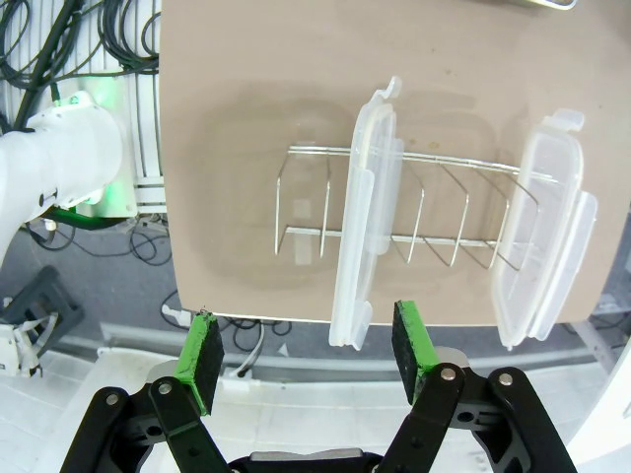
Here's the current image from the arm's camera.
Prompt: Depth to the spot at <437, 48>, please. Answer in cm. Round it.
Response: 31 cm or so.

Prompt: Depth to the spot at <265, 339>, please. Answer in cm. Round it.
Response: 159 cm or so.

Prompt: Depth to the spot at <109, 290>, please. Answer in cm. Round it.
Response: 153 cm or so.

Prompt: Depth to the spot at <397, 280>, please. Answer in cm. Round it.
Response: 41 cm or so.

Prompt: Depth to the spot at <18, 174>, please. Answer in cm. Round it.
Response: 29 cm or so.

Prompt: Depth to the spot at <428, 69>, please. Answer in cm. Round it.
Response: 32 cm or so.

